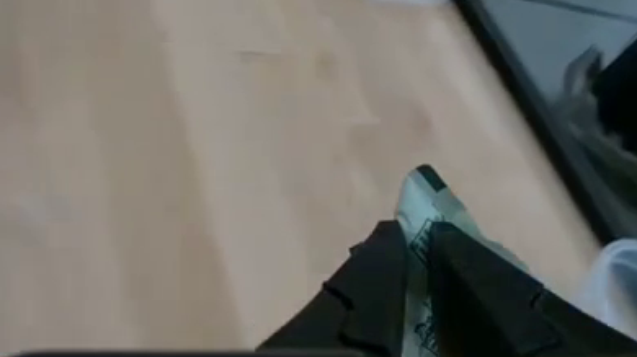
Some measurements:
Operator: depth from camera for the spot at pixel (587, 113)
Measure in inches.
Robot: 75.6in
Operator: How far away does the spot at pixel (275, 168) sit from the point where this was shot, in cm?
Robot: 31.5cm
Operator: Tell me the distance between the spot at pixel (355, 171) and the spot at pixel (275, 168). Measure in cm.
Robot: 5.5cm
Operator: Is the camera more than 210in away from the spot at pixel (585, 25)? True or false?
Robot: False
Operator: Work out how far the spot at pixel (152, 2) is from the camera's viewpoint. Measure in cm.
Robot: 34.7cm
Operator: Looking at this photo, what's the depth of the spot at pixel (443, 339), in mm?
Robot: 89mm
